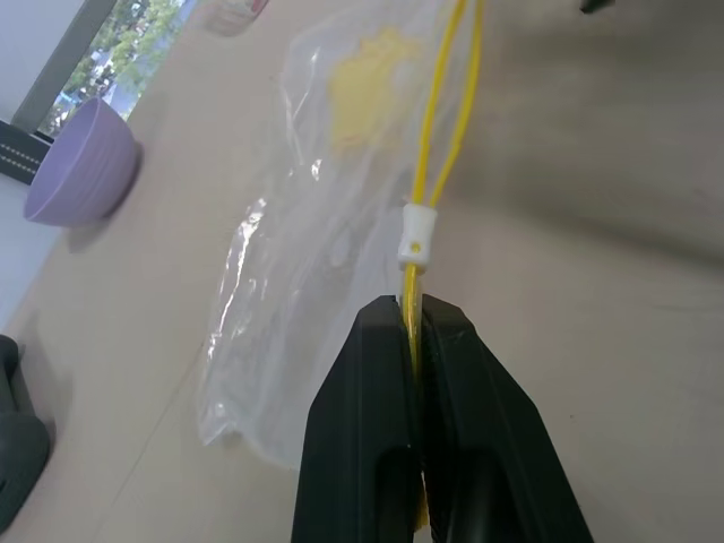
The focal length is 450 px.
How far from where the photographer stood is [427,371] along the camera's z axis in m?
0.07

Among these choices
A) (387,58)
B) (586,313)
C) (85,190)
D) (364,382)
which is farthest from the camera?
(85,190)

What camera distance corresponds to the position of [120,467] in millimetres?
241

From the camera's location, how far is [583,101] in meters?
0.13

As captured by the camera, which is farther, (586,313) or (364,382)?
(586,313)

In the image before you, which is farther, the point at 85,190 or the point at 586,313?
the point at 85,190

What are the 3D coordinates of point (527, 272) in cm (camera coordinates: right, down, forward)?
(4.6, -0.1, 12.4)

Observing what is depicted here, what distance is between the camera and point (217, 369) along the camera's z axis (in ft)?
0.65

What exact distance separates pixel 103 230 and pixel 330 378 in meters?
0.41

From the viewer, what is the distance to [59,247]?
0.48 m

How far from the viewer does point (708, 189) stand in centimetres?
10.4

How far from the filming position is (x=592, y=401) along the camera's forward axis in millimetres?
101

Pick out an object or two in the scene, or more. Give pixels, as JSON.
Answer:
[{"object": "crinkly clear plastic bag", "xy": [304, 225]}]

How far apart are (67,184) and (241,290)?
228 mm

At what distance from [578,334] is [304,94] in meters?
0.18

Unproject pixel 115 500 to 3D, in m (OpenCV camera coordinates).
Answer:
(-0.127, 0.117, 0.230)

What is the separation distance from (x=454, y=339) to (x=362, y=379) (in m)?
0.02

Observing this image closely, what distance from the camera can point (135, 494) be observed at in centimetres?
22.0
